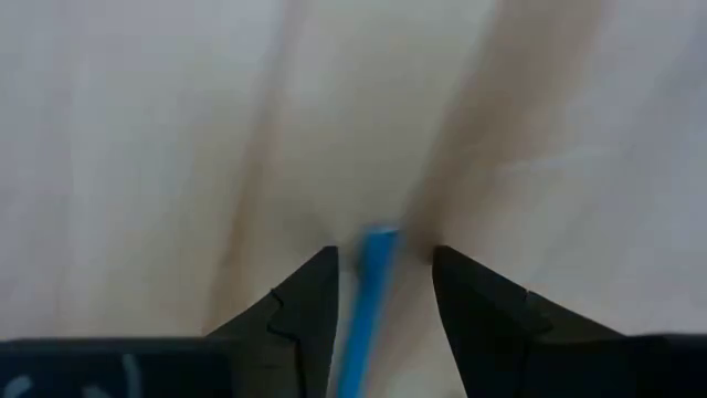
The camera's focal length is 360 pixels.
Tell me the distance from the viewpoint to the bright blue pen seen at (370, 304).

12 cm, roughly.

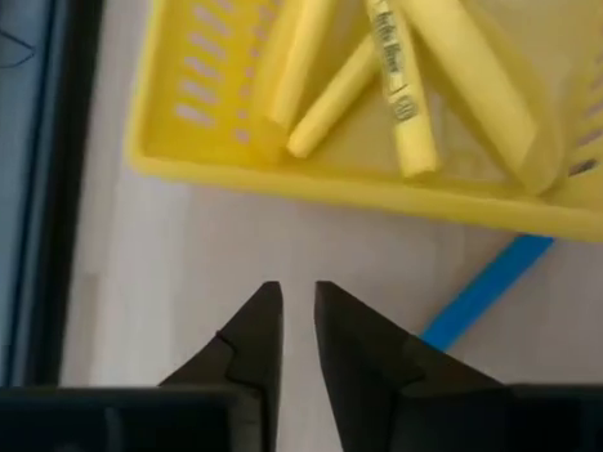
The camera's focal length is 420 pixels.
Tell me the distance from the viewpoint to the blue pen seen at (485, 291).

12 cm, roughly.

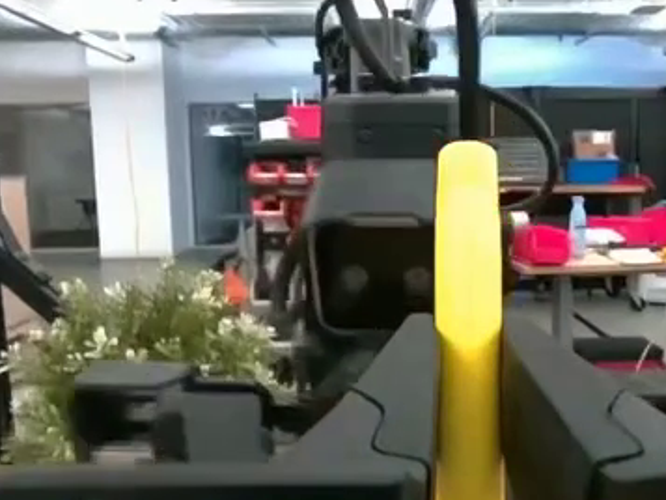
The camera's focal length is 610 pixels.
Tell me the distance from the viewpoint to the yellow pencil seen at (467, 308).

10 cm, roughly.

